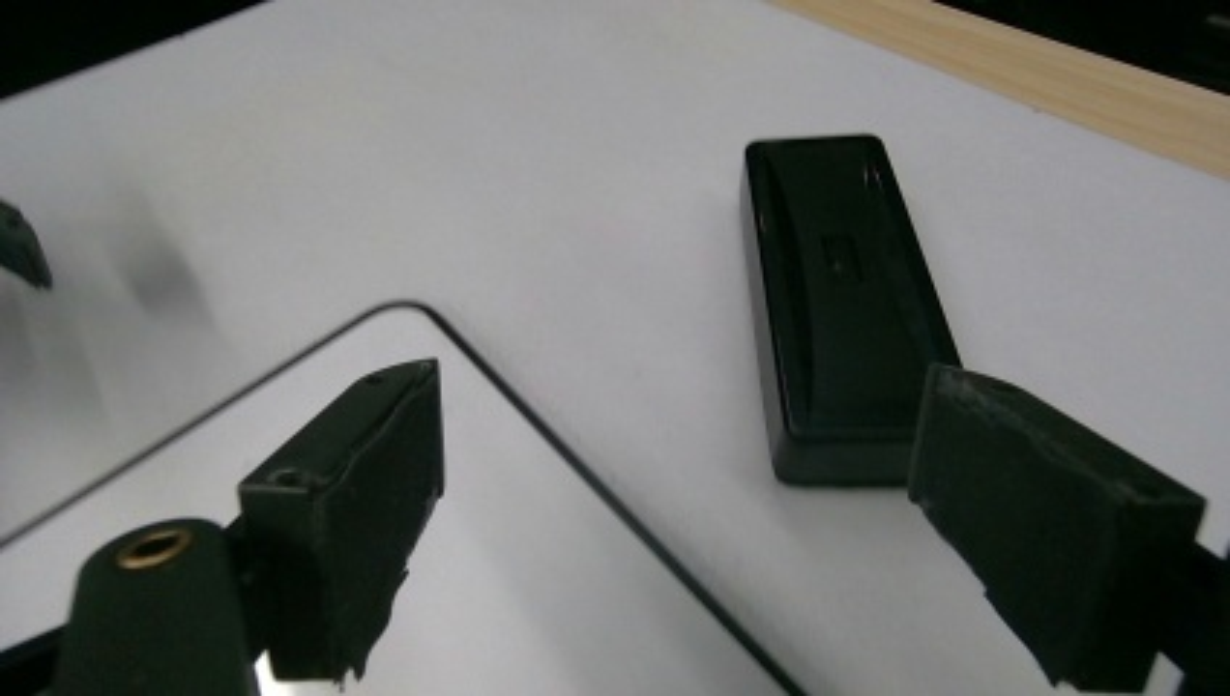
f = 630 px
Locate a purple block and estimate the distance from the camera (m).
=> Can't see any purple block
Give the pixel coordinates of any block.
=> column 842, row 291
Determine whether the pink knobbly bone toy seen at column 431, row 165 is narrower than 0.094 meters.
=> Pink knobbly bone toy not found
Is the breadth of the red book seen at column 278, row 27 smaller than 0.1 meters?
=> Can't see any red book
